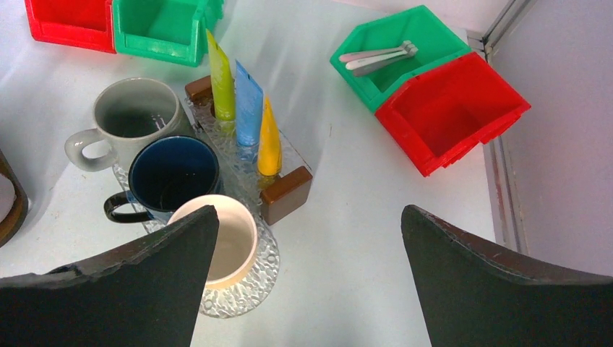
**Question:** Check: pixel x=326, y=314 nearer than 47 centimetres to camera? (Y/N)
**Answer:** Y

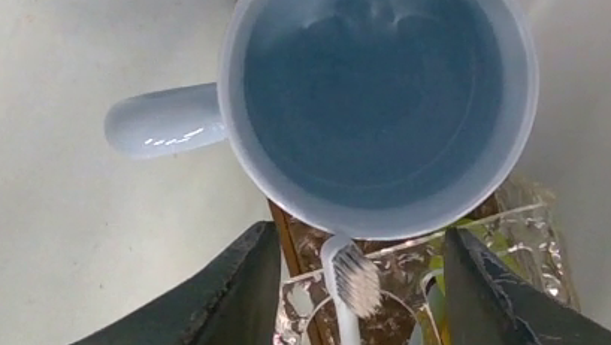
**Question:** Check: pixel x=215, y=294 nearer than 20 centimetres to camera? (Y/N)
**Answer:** Y

